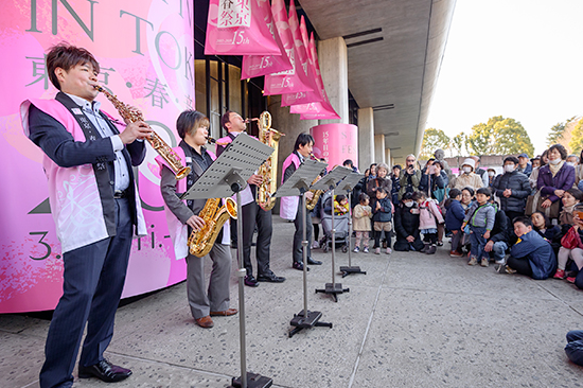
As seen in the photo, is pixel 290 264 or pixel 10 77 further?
pixel 290 264

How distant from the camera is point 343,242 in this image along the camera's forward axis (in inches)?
261

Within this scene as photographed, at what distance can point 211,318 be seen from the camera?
3114 mm

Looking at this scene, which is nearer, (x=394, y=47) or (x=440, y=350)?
(x=440, y=350)

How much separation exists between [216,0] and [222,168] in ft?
15.8

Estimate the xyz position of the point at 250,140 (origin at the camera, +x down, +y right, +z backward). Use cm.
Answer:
(-29, -22, -177)

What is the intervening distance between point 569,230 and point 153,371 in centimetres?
511

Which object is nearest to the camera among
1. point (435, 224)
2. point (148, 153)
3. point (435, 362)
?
point (435, 362)

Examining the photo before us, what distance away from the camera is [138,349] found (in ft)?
8.66

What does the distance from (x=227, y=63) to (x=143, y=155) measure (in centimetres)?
1033

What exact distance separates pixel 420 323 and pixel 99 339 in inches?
102

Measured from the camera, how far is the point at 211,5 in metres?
5.43

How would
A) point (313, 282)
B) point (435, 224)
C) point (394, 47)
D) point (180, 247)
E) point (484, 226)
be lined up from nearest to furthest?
point (180, 247)
point (313, 282)
point (484, 226)
point (435, 224)
point (394, 47)

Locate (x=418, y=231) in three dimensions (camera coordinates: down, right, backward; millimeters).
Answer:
(772, 2596, -6448)

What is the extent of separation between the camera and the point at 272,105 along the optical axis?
42.4 feet

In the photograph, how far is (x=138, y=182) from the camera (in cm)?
343

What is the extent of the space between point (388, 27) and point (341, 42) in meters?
1.63

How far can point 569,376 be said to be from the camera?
2.02m

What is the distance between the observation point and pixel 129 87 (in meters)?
3.45

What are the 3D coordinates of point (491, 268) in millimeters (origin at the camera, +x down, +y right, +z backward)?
(1152, 3079, -4799)

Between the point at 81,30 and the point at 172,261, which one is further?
the point at 172,261

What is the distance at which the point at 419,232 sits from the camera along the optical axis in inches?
256

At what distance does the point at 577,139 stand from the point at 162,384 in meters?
62.1
